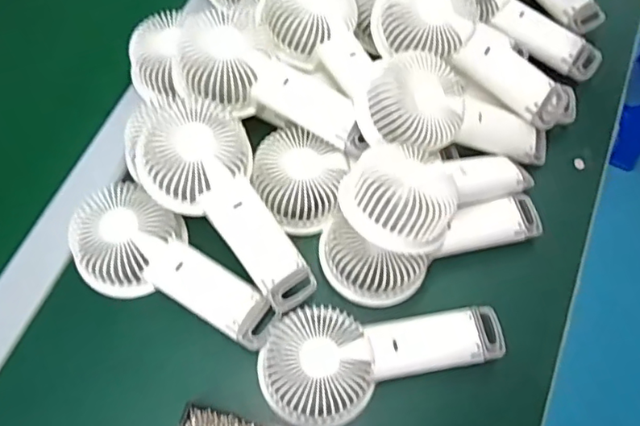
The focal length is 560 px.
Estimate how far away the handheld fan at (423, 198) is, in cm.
44.7
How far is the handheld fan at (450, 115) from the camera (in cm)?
47.8
